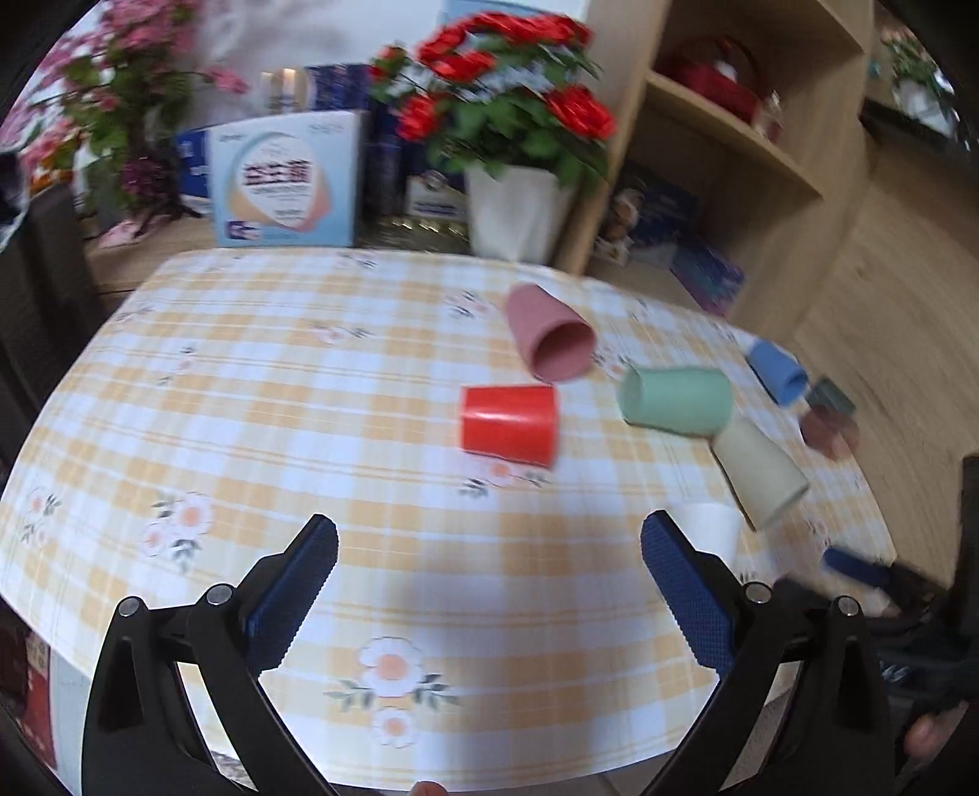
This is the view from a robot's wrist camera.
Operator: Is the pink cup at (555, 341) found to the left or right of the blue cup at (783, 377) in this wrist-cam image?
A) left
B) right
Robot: A) left
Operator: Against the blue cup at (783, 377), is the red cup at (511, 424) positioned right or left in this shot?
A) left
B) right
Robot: A) left
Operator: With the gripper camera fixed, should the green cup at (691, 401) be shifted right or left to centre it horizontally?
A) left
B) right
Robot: A) left
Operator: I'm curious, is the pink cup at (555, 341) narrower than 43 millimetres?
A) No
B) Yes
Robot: A) No
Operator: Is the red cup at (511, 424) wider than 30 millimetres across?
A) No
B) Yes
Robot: B) Yes
